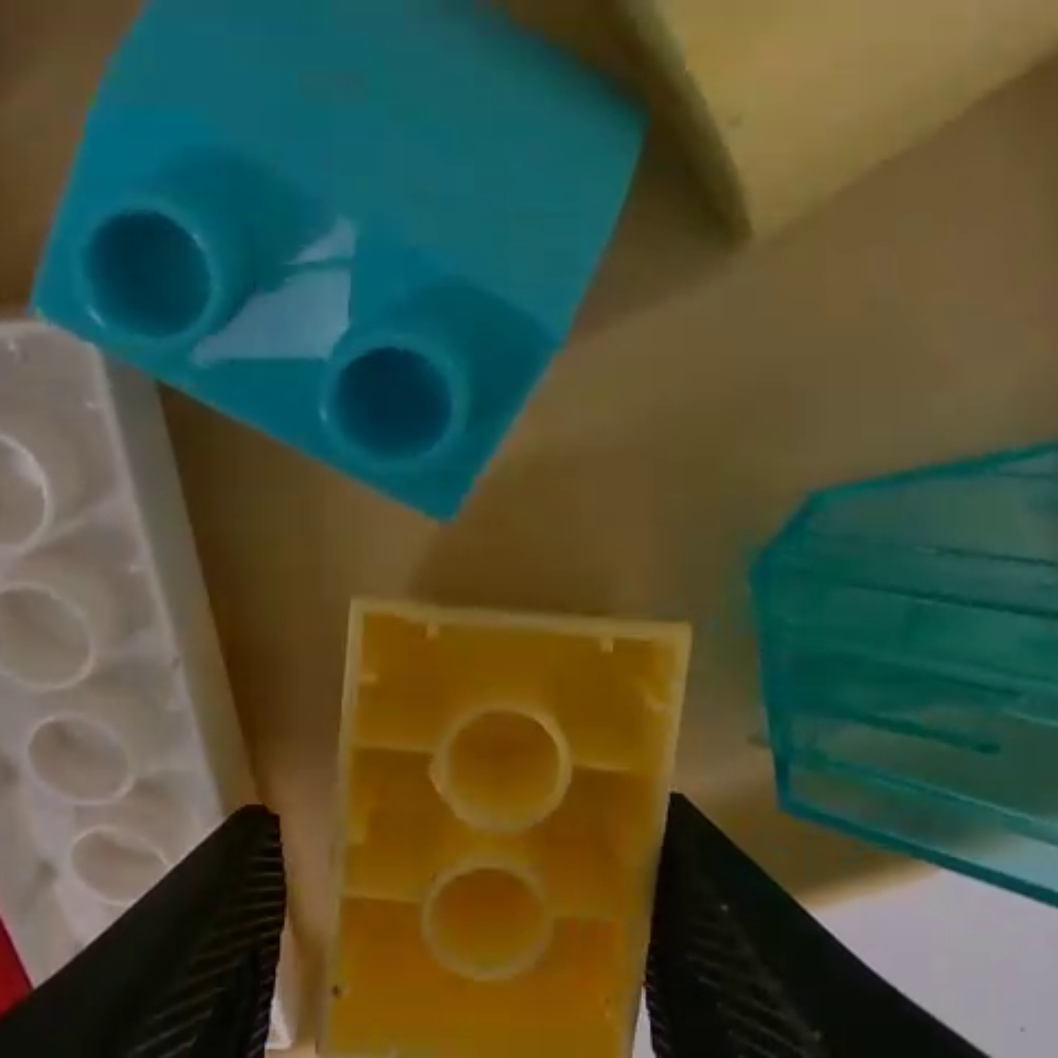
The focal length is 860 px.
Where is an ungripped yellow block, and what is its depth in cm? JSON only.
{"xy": [492, 849], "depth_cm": 8.0}
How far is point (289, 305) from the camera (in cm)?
5.4
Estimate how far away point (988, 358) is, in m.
0.084
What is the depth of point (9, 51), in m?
0.075
